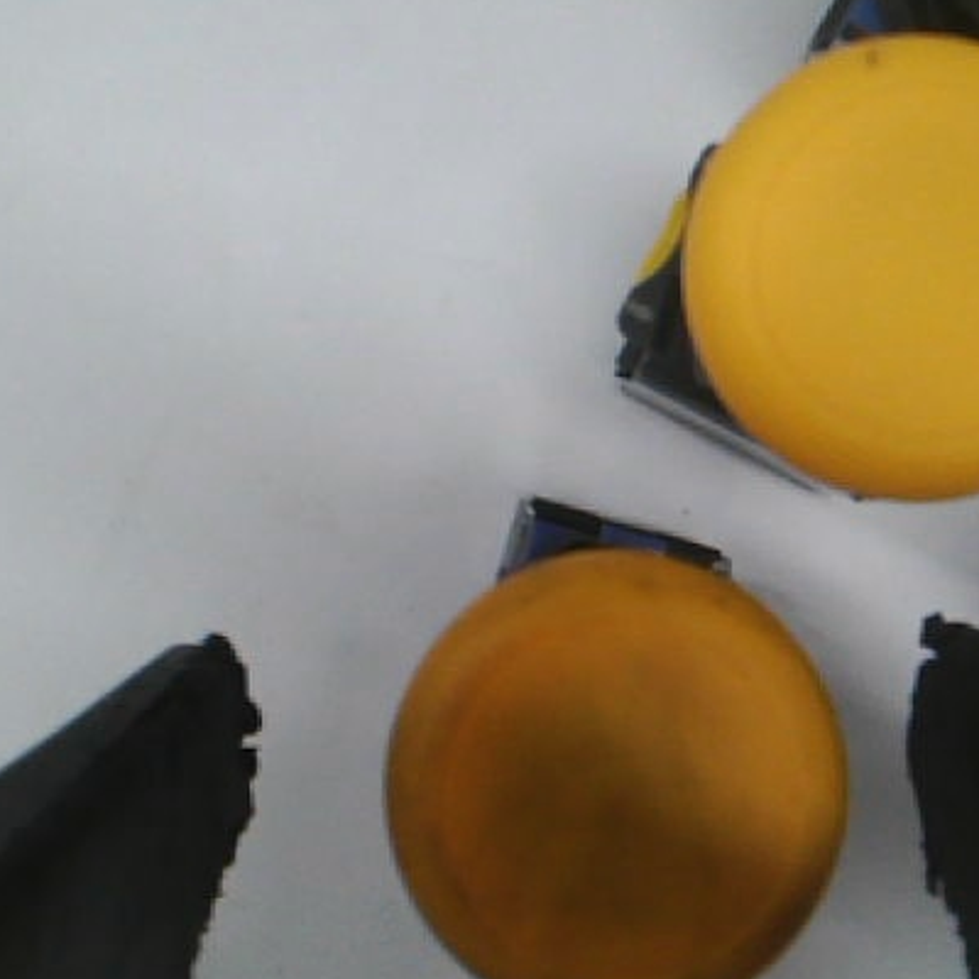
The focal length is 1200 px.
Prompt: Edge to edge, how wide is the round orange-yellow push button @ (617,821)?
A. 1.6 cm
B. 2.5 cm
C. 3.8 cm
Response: C

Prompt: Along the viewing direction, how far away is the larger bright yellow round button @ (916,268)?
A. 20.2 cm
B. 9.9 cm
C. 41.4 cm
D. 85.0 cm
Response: B

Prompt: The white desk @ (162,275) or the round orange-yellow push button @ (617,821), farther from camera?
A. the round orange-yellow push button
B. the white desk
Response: B

